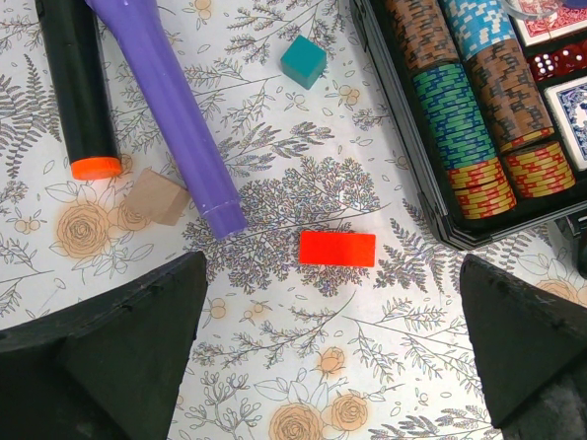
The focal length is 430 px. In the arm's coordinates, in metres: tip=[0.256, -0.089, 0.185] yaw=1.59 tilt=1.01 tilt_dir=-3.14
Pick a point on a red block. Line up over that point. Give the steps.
Red block: pixel (326, 248)
Spot straight below the gripper: (326, 262)
Error right in the picture ~ -0.001 m
Error up in the picture ~ 0.010 m
Picture right, in the arm's axes = (cos(yaw), sin(yaw)) = (cos(1.59), sin(1.59)) = (-0.019, 1.000)
Picture up, in the arm's axes = (-sin(yaw), cos(yaw)) = (-1.000, -0.019)
Move = error right * picture right + error up * picture up = -0.001 * (-0.019, 1.000) + 0.010 * (-1.000, -0.019) = (-0.010, -0.001) m
Target = tip + move = (0.256, -0.089) + (-0.010, -0.001) = (0.246, -0.090) m
Length of the move = sqrt((-0.010)**2 + (-0.001)**2) = 0.010 m
Lined up to begin with (within 0.02 m)? 0.010 < 0.02, so yes
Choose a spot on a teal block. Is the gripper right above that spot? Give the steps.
Teal block: pixel (303, 59)
Spot straight below the gripper: (326, 262)
Error right in the picture ~ -0.018 m
Error up in the picture ~ 0.148 m
Picture right, in the arm's axes = (cos(yaw), sin(yaw)) = (cos(1.59), sin(1.59)) = (-0.019, 1.000)
Picture up, in the arm's axes = (-sin(yaw), cos(yaw)) = (-1.000, -0.019)
Move = error right * picture right + error up * picture up = -0.018 * (-0.019, 1.000) + 0.148 * (-1.000, -0.019) = (-0.148, -0.021) m
Target = tip + move = (0.256, -0.089) + (-0.148, -0.021) = (0.108, -0.110) m
Length of the move = sqrt((-0.148)**2 + (-0.021)**2) = 0.149 m
Lined up (within 0.02 m)? 0.149 >= 0.02, so no
